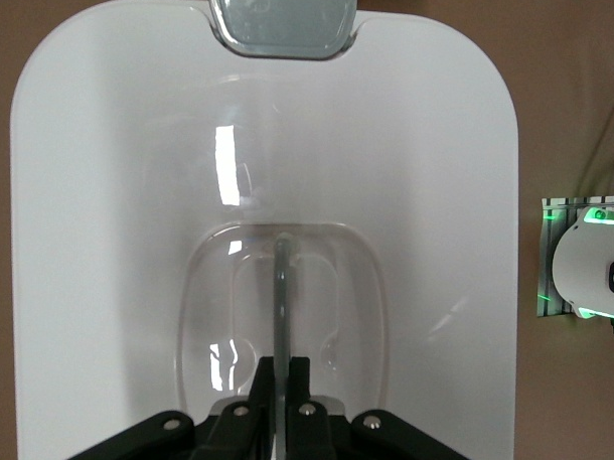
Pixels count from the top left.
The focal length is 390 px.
Q: What's the camera's distance to pixel [247, 278]?
A) 0.05 m
B) 0.09 m
C) 0.19 m
D) 0.39 m
A: C)
Q: What's the camera's distance to the lid @ [113, 187]?
A) 0.28 m
B) 0.18 m
C) 0.44 m
A: B)
Q: What's the camera's distance to pixel [521, 164]?
A) 0.28 m
B) 0.61 m
C) 0.41 m
A: B)
Q: What's the camera's distance to pixel [209, 120]?
A) 0.18 m
B) 0.12 m
A: A)
Q: What's the camera's distance to pixel [50, 248]?
A) 0.17 m
B) 0.65 m
C) 0.33 m
D) 1.29 m
A: A)
